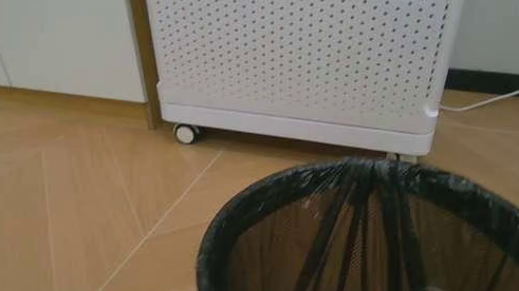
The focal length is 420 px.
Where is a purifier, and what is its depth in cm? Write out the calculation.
Location: (299, 43)
Opposite edges: (155, 52), (451, 52)
Size in pixels = 451 − 155 = 296 px
True size ≈ 54.5 cm
Distance from the camera = focal length × true size ÷ size in pixels = 420 × 54.5 ÷ 296 = 77.3 cm
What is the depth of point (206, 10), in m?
0.747
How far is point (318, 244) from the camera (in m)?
0.390
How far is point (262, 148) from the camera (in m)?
0.926
